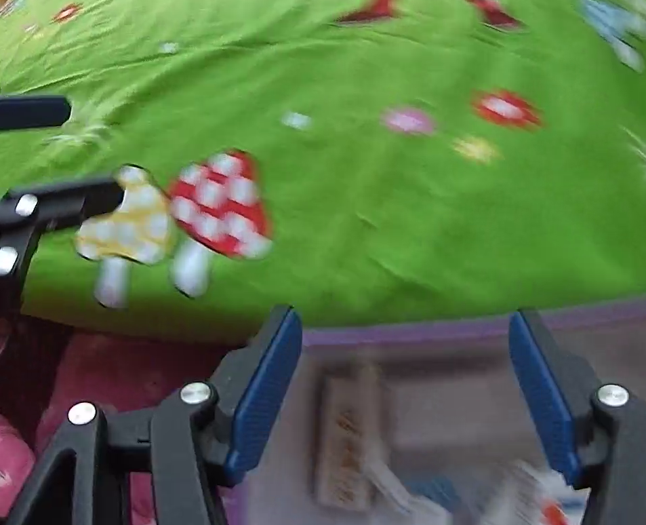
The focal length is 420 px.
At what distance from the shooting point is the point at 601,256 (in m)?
0.159

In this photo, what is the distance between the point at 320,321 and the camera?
0.168 m

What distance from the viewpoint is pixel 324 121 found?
0.199m

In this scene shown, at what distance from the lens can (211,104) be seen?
21.5 cm

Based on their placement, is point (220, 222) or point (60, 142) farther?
point (60, 142)

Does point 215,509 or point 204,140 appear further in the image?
point 204,140

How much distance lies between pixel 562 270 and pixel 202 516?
0.539ft

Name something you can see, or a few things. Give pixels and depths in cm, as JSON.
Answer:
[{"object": "bed", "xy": [400, 201], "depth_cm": 17.8}]

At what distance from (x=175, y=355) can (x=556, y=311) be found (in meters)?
0.187

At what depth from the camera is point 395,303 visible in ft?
0.541

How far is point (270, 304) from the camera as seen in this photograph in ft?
0.564

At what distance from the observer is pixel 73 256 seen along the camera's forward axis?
193 millimetres

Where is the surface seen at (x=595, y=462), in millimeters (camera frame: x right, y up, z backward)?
(47, -39, -58)

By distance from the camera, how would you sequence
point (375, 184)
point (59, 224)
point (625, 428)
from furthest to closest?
point (375, 184) > point (59, 224) > point (625, 428)

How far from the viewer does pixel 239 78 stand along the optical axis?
0.219 metres

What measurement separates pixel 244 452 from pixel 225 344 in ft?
0.383

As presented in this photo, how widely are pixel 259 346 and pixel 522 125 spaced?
0.166m

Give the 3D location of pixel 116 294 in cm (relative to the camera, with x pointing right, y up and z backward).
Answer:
(-10.0, -1.8, -18.5)
